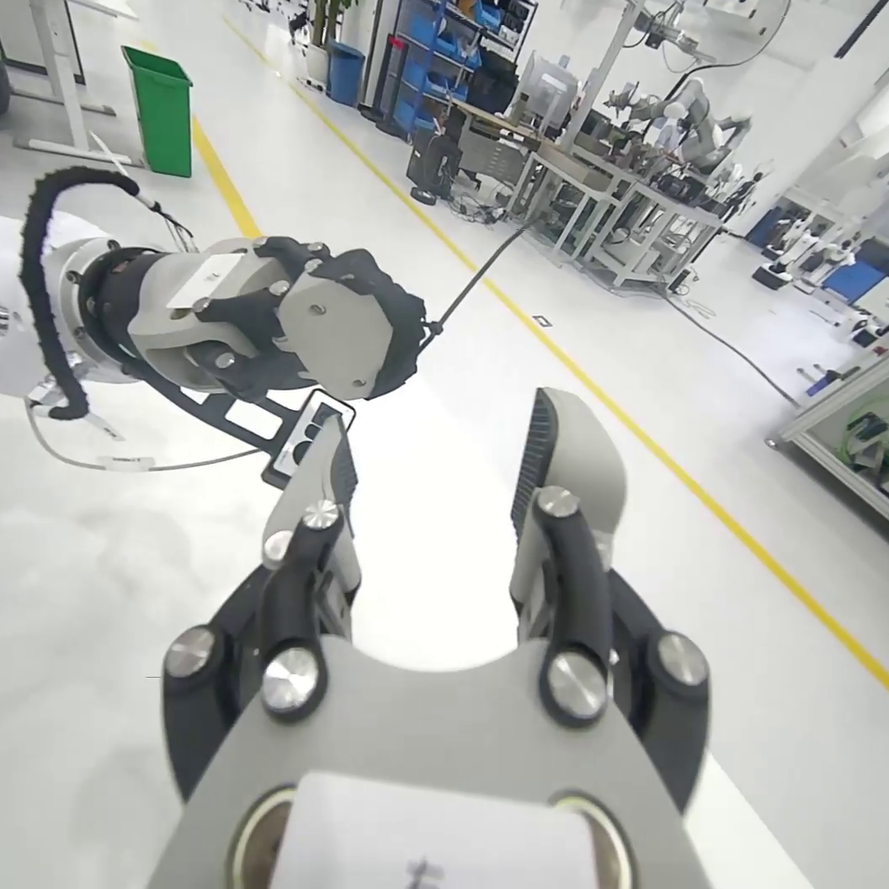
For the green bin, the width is 0.9 ft.
